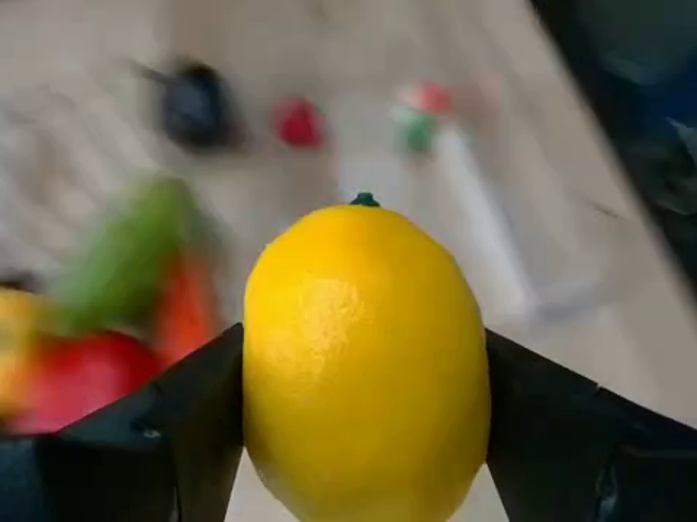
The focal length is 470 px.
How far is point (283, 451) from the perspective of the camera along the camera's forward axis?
0.081 meters

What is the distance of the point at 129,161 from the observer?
0.380m

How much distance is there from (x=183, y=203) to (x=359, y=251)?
0.860 ft

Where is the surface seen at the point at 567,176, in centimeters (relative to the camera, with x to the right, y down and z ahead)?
(15.5, -6.0, 34.4)

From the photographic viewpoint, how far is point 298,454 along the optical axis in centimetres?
8.0

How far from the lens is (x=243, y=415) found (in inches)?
3.40

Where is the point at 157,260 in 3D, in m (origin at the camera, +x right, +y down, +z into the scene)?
(-0.126, 0.000, 0.301)

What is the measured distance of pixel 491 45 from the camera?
0.396m

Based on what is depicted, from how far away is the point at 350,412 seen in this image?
7.7 centimetres

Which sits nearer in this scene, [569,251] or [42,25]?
[569,251]

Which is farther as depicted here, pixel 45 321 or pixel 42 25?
pixel 42 25

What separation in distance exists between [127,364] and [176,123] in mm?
182

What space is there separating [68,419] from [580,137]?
38.2 centimetres

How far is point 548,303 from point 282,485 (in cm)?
26.6

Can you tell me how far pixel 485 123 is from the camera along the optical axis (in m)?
0.366

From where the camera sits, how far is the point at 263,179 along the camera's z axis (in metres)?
0.362

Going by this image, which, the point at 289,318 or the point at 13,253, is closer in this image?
the point at 289,318

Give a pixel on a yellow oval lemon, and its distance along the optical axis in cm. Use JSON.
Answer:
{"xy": [365, 361], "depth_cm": 7.8}
